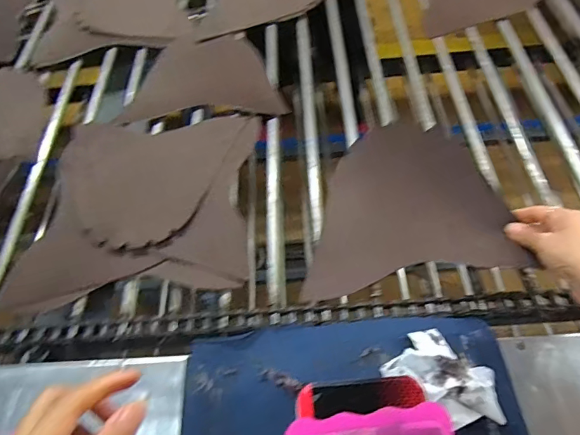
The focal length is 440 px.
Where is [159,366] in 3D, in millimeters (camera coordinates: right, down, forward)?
(-130, 149, 438)

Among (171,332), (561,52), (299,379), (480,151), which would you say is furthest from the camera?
(561,52)

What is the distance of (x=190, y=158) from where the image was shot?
62.3 cm

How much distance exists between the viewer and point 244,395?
1.364ft

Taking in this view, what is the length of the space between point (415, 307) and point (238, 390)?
0.209 m

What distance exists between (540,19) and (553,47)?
0.242ft

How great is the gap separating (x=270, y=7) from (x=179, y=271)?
1.792 ft

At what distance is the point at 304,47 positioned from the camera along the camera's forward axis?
2.487ft

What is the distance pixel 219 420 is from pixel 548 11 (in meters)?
0.829

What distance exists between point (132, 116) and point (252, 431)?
497mm

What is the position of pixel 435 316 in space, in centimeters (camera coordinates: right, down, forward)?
(15.5, 10.6, 46.8)

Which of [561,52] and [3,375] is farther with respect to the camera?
[561,52]

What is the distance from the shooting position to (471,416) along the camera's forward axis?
385mm

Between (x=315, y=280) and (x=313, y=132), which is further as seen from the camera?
(x=313, y=132)

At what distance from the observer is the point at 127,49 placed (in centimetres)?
78.0

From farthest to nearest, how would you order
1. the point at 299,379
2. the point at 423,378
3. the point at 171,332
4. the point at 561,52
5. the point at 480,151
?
the point at 561,52 → the point at 480,151 → the point at 171,332 → the point at 299,379 → the point at 423,378

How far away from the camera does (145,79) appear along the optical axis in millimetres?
734

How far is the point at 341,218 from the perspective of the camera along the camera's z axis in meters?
0.599

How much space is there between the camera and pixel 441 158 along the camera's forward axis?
0.614 meters

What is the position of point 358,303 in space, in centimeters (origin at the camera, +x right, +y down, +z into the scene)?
(7.7, 9.6, 48.9)

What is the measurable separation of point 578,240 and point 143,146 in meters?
0.551

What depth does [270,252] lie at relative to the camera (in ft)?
1.745
